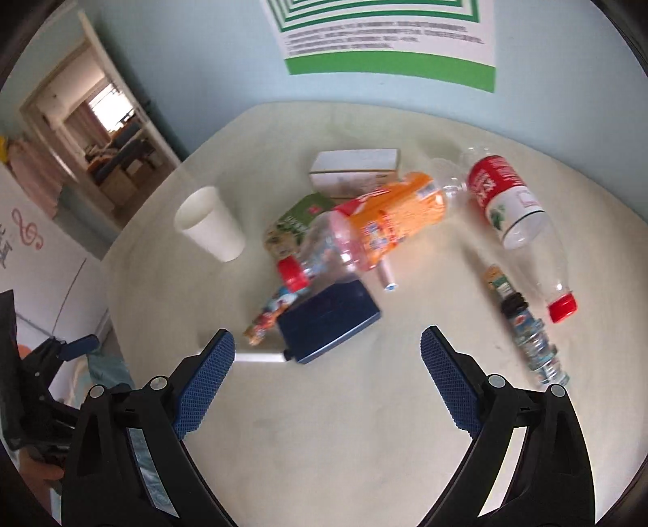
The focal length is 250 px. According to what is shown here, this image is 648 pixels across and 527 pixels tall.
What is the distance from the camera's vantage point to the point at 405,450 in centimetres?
16.1

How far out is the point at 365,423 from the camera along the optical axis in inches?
7.27

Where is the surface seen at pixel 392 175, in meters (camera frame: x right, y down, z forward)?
(0.075, -0.100, 0.265)

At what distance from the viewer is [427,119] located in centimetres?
39.1

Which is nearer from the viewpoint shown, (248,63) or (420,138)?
(420,138)

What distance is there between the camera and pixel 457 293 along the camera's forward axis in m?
0.223

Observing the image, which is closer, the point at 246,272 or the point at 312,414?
the point at 312,414

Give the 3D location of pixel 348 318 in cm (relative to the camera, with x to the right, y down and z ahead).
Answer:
(2.0, 5.1, 22.1)

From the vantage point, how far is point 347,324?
0.219 m

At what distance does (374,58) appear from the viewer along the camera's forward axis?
35.7 cm

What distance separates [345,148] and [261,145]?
0.205 meters

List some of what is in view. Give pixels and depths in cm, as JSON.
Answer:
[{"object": "orange-labelled bottle", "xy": [364, 227], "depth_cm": 20.9}, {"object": "blue box", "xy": [329, 322], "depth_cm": 22.5}, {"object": "snack packet", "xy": [271, 311], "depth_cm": 23.8}, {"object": "red-labelled bottle", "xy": [514, 214], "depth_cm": 18.7}, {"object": "white carton", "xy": [354, 166], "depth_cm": 28.5}, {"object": "green packet", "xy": [295, 221], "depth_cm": 29.8}]

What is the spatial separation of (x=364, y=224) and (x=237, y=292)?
0.599ft

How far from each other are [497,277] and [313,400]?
0.213 metres

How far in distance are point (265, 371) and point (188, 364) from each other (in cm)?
17.3

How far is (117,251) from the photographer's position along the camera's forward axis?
0.468 m

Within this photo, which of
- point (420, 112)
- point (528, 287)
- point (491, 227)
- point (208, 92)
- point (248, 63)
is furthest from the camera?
point (208, 92)

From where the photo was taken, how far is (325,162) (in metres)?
0.305
